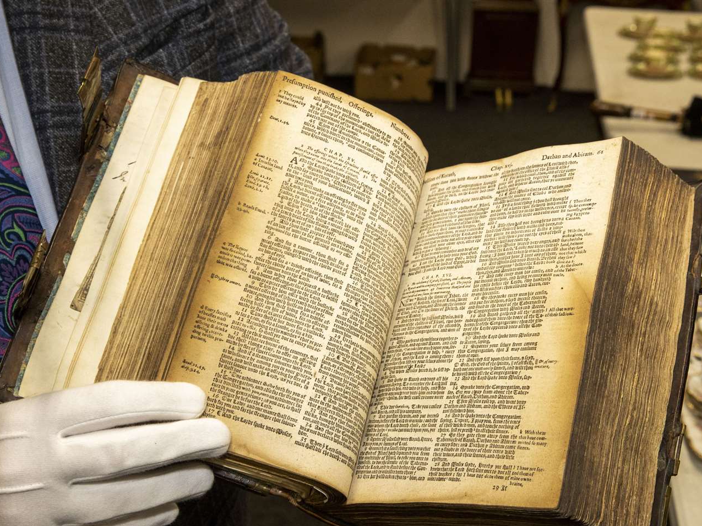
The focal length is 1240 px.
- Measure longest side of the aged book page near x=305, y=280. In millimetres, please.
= 207
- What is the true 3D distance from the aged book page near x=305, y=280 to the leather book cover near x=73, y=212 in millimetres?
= 135
